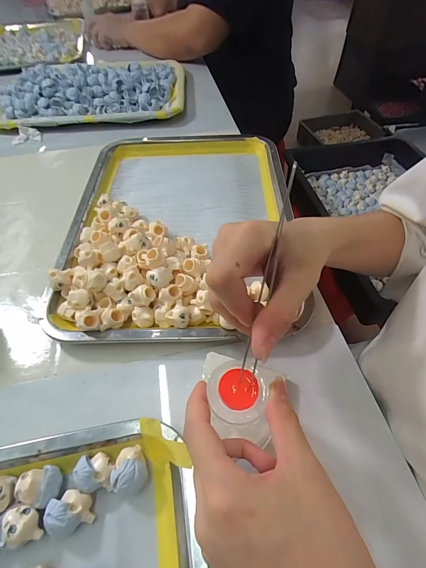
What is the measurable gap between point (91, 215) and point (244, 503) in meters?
0.358

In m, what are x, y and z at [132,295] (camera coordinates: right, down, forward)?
(-0.075, 0.010, 0.288)

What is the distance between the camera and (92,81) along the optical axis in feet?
2.060

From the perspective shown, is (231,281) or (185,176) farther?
(185,176)

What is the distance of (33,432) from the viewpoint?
25.1 centimetres

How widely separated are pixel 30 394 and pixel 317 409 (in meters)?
0.245

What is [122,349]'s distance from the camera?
294 mm

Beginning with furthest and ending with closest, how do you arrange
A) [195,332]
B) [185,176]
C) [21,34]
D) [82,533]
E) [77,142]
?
[21,34]
[77,142]
[185,176]
[195,332]
[82,533]

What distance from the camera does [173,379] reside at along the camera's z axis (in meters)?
0.272

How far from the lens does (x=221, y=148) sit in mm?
487

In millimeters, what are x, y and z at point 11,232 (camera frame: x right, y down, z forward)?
(-267, -68, 407)

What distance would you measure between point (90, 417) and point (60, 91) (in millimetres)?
633

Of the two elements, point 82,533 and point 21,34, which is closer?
point 82,533

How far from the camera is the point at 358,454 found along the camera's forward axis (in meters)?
0.230

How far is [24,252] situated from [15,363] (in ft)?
0.511

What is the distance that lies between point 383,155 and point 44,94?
2.475ft

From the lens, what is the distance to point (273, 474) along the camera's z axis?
15.5 centimetres

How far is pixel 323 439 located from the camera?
235 mm

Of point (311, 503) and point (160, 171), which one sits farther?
point (160, 171)

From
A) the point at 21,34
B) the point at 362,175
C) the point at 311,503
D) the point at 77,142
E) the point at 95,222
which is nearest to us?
the point at 311,503

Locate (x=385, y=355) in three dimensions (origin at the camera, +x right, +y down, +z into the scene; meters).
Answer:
(0.134, 0.056, 0.240)

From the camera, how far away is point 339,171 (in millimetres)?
751

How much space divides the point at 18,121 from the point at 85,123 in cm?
12.7
